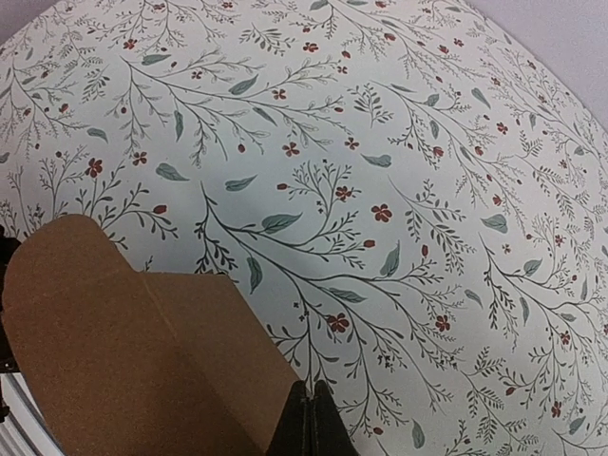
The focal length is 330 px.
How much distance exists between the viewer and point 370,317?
0.773ft

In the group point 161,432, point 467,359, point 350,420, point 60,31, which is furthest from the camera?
point 60,31

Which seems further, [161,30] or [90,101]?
[161,30]

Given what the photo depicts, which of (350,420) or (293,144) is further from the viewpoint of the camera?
(293,144)

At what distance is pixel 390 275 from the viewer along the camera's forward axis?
0.813 feet

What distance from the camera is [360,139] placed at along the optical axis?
0.930ft

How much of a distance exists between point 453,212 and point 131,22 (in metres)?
0.425

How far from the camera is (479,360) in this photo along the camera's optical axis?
0.766ft

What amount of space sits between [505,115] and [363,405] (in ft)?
1.150

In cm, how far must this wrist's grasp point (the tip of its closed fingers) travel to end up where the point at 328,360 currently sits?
13.8

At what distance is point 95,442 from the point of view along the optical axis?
6.7 cm

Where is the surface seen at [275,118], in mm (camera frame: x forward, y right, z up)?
(280, -27, 97)

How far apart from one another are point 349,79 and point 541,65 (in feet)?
1.188

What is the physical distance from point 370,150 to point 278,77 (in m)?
0.116

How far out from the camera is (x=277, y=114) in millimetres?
281

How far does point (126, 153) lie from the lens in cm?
25.3

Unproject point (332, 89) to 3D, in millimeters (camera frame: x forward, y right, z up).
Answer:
(298, 26, 133)

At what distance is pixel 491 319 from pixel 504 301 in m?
0.023

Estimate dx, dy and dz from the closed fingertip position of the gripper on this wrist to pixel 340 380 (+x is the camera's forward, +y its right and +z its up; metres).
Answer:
(0.126, 0.024, -0.061)

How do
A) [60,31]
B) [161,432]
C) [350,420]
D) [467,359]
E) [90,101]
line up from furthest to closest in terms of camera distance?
[60,31] → [90,101] → [467,359] → [350,420] → [161,432]

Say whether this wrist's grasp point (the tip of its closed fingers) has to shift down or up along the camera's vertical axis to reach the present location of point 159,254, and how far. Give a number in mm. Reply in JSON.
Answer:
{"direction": "up", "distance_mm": 31}

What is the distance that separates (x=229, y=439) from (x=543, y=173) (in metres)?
0.397

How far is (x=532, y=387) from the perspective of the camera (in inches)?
9.04

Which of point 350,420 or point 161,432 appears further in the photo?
point 350,420

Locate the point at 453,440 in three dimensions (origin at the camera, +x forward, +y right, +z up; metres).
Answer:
(0.210, 0.123, -0.179)

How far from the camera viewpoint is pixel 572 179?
31.3cm

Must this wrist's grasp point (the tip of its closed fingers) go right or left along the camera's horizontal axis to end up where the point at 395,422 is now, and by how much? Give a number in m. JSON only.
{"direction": "right", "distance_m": 0.068}
